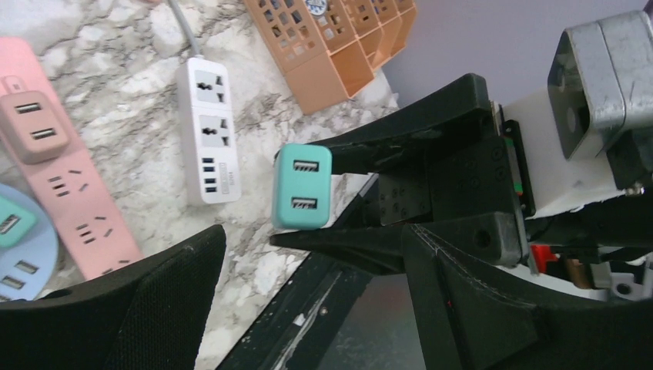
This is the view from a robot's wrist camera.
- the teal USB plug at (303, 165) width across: 2.6cm
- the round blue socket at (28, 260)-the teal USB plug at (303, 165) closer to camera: the teal USB plug
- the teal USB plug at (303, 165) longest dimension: 4.0cm
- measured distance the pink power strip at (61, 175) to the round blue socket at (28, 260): 6.7cm
